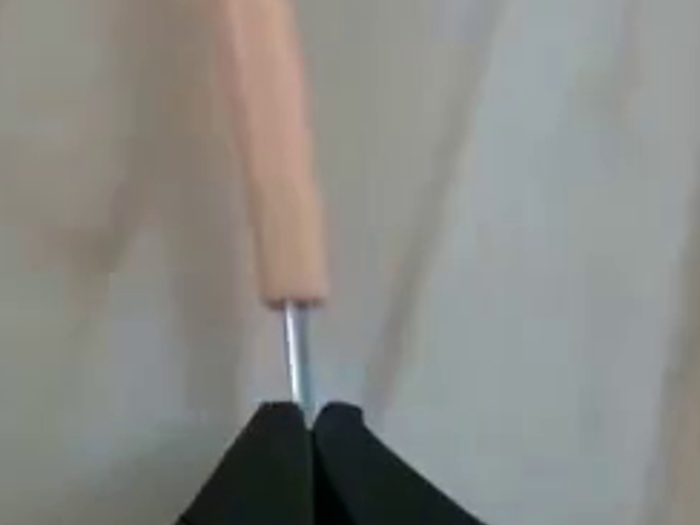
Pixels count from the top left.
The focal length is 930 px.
### Along the viewing direction, how far away is the spot at pixel (167, 101) in centimetres? Leave out the unit.
13.5

### If I'm looking through this camera, how far away is the orange handle at (239, 27) in centimetres? Leave out the unit.
13.3

### Please determine whether the spot at pixel (420, 207) is closer to the camera than the spot at pixel (294, 431). Answer yes or no.
no

### Say whether the spot at pixel (182, 417) is located less than 20 centimeters from the camera that shot this. Answer yes or no.
yes

### The spot at pixel (296, 245) is how far from the camera in centimetres? Leave out the unit.
12.7

